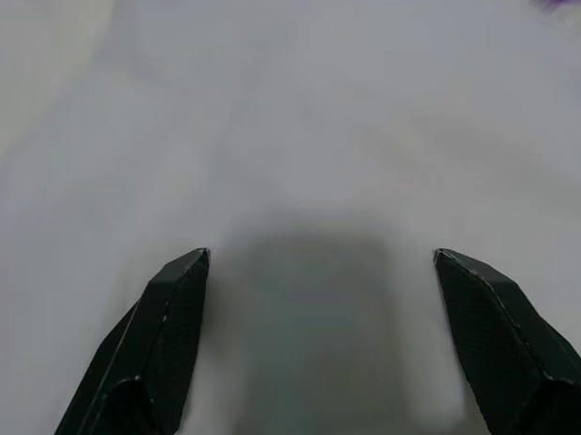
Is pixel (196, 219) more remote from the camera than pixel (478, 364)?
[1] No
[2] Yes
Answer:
2
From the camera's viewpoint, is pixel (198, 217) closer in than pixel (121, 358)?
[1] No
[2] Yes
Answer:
1
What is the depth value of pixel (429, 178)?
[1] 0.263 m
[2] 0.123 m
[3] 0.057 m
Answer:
2
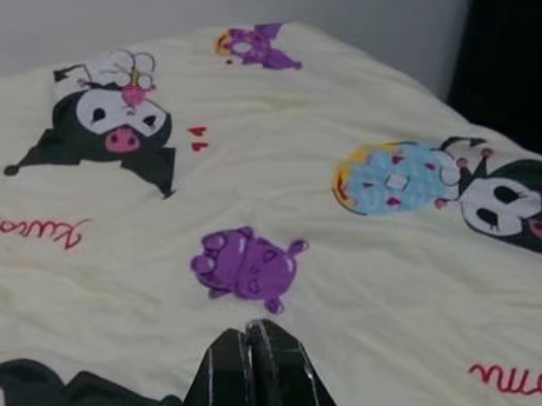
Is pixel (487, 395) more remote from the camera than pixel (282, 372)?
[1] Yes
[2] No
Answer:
1
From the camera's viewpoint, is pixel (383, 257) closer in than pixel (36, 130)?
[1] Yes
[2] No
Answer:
1
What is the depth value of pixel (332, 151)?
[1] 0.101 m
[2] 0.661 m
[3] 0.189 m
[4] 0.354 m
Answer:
2
